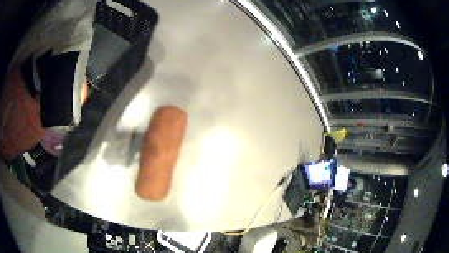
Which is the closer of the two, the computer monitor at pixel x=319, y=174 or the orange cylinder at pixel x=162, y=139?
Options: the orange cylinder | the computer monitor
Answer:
the orange cylinder
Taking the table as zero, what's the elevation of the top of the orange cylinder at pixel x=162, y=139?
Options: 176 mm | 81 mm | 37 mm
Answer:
81 mm
